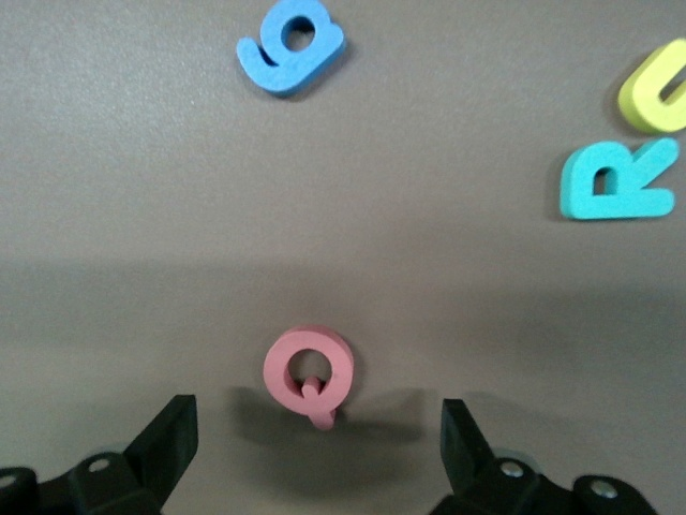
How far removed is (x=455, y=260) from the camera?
0.15 meters

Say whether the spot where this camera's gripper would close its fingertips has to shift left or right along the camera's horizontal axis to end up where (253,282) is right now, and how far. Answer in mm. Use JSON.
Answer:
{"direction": "left", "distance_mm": 24}

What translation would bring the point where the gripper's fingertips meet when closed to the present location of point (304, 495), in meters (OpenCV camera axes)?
(-0.006, 0.032, 0.003)

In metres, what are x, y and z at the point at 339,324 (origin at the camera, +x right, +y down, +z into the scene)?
(-0.003, 0.023, 0.156)

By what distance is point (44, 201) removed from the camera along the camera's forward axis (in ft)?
0.50

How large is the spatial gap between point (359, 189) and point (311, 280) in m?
0.04

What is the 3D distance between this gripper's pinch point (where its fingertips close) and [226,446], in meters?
0.04

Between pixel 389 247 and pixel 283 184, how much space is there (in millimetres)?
44

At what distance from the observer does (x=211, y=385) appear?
0.16 metres

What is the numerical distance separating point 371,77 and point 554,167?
0.07 meters

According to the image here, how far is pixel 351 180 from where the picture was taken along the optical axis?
14.7cm

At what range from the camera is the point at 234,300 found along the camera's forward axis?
0.512 feet

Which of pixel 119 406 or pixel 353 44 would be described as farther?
pixel 119 406

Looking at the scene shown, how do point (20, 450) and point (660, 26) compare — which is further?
point (20, 450)

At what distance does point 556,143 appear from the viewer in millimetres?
142

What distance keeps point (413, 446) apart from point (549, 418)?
0.174ft

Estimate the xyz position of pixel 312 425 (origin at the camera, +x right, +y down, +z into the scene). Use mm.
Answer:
(-13, 64, 162)

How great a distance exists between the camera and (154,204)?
0.497ft

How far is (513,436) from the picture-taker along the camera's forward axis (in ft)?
0.52

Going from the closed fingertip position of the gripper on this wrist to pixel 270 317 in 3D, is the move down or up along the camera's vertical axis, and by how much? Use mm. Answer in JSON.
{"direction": "up", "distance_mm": 42}

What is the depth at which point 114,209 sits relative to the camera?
15.3cm

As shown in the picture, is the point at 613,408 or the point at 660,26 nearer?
the point at 660,26

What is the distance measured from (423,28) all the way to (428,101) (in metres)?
0.02

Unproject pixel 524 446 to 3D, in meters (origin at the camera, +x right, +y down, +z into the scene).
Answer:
(0.069, 0.072, 0.160)

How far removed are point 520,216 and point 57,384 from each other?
0.623 feet
